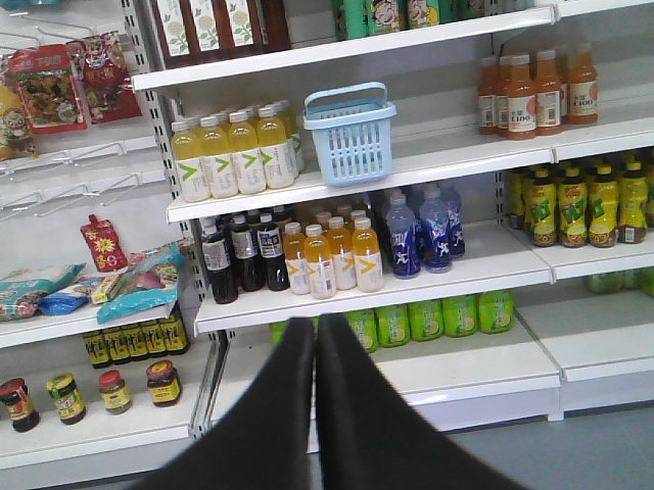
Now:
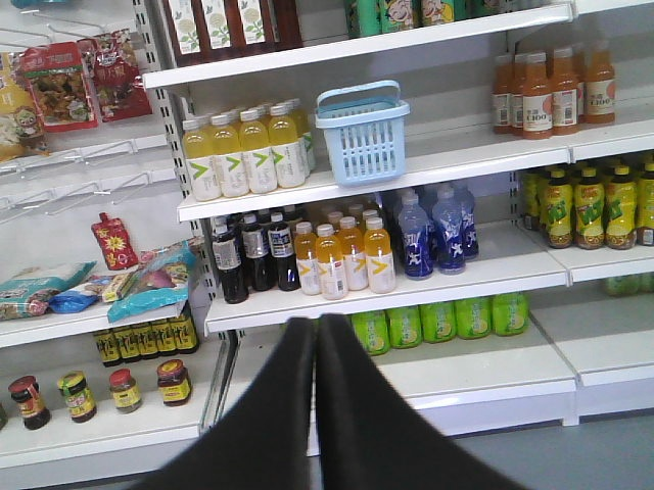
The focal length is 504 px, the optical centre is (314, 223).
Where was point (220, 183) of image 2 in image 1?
[209, 184]
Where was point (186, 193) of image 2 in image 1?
[175, 194]
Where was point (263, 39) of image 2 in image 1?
[251, 41]
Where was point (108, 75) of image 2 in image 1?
[97, 77]
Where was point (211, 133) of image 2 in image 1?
[200, 134]
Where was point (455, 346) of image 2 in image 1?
[442, 344]
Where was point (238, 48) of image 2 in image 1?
[227, 50]
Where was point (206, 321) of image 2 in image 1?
[196, 321]
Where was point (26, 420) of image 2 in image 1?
[15, 422]
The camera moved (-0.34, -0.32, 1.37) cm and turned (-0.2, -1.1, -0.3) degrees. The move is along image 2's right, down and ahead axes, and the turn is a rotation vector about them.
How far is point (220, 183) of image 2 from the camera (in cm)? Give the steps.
Match in image 1: (209, 184)
Lens distortion: small
Without the rotation = (209, 184) rotated by (0.2, 1.1, 0.3) degrees = (219, 182)
Shift in x = 219 - 220 = -1 px, too small to triangulate
Estimated depth ≈ 114.7 cm
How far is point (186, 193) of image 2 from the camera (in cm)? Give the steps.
Match in image 1: (175, 194)
Lens distortion: small
Without the rotation = (175, 194) rotated by (0.2, 1.1, 0.3) degrees = (185, 192)
Shift in x = 185 - 186 = -1 px, too small to triangulate
Estimated depth ≈ 145.0 cm
